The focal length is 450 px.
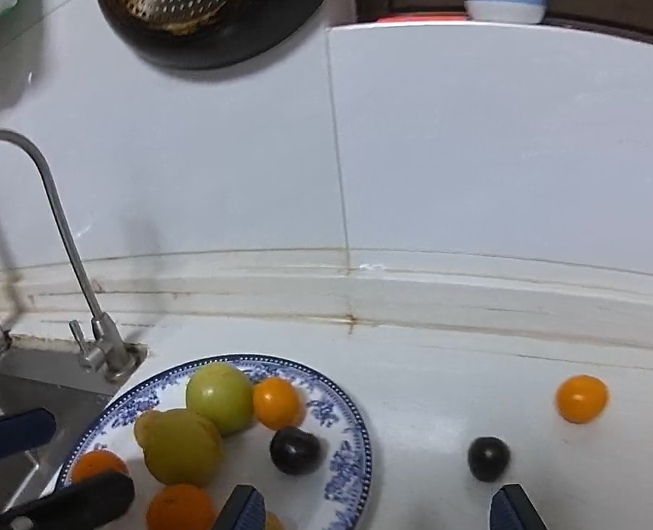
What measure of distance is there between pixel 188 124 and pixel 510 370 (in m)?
0.333

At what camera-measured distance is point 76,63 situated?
368mm

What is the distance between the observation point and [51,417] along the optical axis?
0.166 meters

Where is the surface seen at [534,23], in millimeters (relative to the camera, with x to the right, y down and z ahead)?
(140, -187, 270)

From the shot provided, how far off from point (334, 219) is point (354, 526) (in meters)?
0.243

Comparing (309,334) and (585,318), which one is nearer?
(585,318)

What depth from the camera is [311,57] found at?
0.314m

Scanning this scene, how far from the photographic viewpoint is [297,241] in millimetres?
392

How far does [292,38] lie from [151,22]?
0.111 metres

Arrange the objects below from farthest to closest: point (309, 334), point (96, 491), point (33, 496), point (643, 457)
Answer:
1. point (309, 334)
2. point (33, 496)
3. point (643, 457)
4. point (96, 491)

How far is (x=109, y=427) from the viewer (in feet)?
0.960

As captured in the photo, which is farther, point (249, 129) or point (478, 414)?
point (249, 129)

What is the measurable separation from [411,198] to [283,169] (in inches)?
4.16

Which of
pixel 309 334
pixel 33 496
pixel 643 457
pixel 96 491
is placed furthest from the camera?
pixel 309 334

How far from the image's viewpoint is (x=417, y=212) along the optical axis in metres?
0.347

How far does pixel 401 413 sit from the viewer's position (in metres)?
0.284

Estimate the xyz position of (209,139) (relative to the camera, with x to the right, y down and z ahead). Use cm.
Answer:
(-10.1, -11.2, 37.1)

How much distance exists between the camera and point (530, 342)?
0.334 metres

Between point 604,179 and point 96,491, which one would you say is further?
point 604,179

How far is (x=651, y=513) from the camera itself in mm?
175

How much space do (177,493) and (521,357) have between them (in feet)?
0.870

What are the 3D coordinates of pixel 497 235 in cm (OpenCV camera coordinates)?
(13.1, -2.7, 33.3)

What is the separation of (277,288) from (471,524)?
0.870ft
